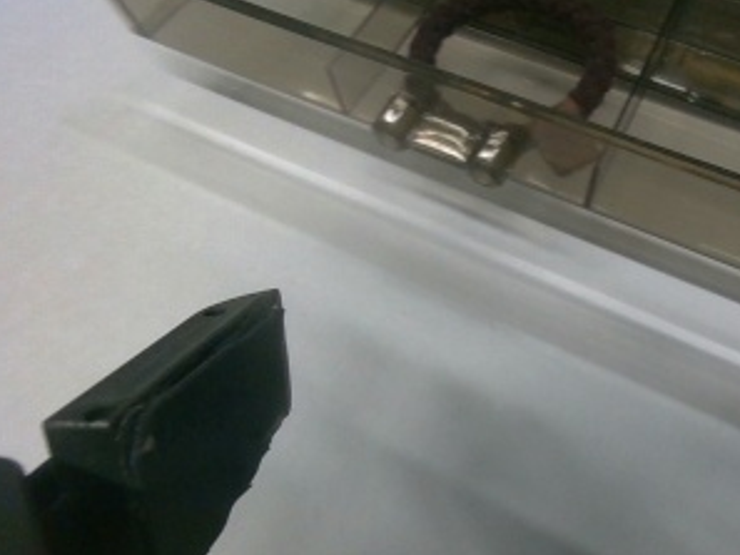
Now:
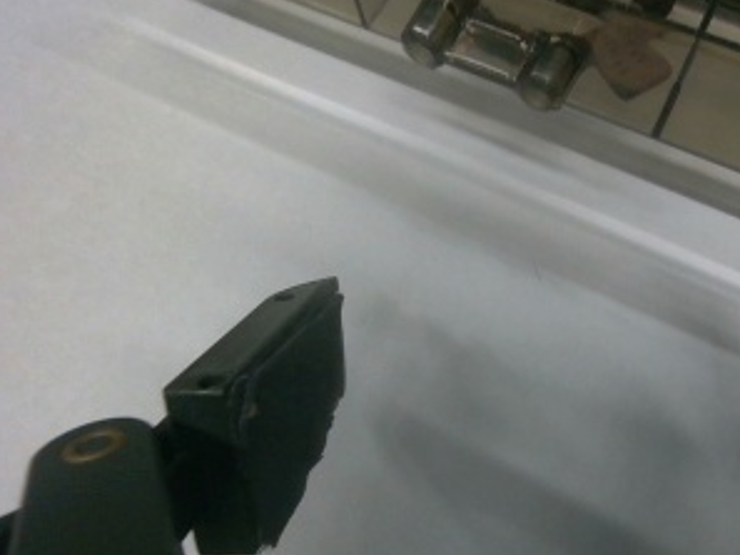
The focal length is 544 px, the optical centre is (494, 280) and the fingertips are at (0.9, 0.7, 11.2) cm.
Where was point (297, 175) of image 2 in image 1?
[285, 237]
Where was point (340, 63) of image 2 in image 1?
[326, 142]
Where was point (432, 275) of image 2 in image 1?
[400, 323]
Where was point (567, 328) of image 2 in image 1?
[518, 372]
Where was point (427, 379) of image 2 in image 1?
[402, 414]
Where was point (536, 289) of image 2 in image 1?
[491, 337]
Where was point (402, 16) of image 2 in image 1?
[375, 107]
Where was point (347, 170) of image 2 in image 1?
[327, 232]
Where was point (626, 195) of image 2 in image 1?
[571, 255]
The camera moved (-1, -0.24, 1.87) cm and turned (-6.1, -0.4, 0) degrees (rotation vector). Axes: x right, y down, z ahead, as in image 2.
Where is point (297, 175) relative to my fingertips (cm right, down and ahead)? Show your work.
Match in image 1: (285, 237)
Lens distortion: small
With the camera's turn undone = (285, 237) rotated by (6.1, 0.4, 0) degrees = (286, 178)
Disparity in x = 286 - 297 = -11 px
Pixels from centre = 286 - 494 = -208 px
Depth = (focal length * move right - pixels from centre * move ahead) / disparity = (544 * (-1) - (-208) * 1.87) / (-11) = (-544 - (-388.96)) / (-11) = -155.04 / (-11) = 14.1 cm
Right of the camera = (x - centre x) * depth / focal length = (297 - 494) * 14.1 / 544 = -5.1 cm
Down from the camera = (y - centre y) * depth / focal length = (175 - 280) * 14.1 / 544 = -2.7 cm
Offset = (right, down, depth) - fingertips = (-5.1, -2.7, 14.1) - (0.9, 0.7, 11.2) = (-6.0, -3.4, 2.9) cm
Between the fingers? no
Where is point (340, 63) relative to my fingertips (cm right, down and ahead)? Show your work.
Match in image 1: (326, 142)
Lens distortion: small
With the camera's turn undone = (326, 142) rotated by (6.1, 0.4, 0) degrees = (325, 79)
Disparity in y = 79 - 63 = 16 px
Pixels from centre = 79 - 280 = -201 px
Depth = (focal length * move down - pixels from centre * move ahead) / disparity = (544 * (-0.24) - (-201) * 1.87) / 16 = (-130.56 - (-375.87)) / 16 = 245.31 / 16 = 15.3 cm
Right of the camera = (x - centre x) * depth / focal length = (340 - 494) * 15.3 / 544 = -4.3 cm
Down from the camera = (y - centre y) * depth / focal length = (63 - 280) * 15.3 / 544 = -6.1 cm
Offset = (right, down, depth) - fingertips = (-4.3, -6.1, 15.3) - (0.9, 0.7, 11.2) = (-5.2, -6.8, 4.1) cm
Between the fingers? no
